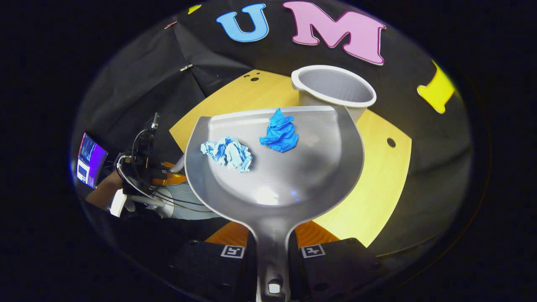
the pale blue crumpled paper at column 227, row 153 is the destination; in depth from the camera, the garbage bin at column 334, row 87 goes closer
Distance to the camera of the deep blue crumpled paper at column 280, row 131, compared with the garbage bin at column 334, row 87: closer.
the garbage bin at column 334, row 87 is the destination; in depth from the camera, the dustpan goes farther
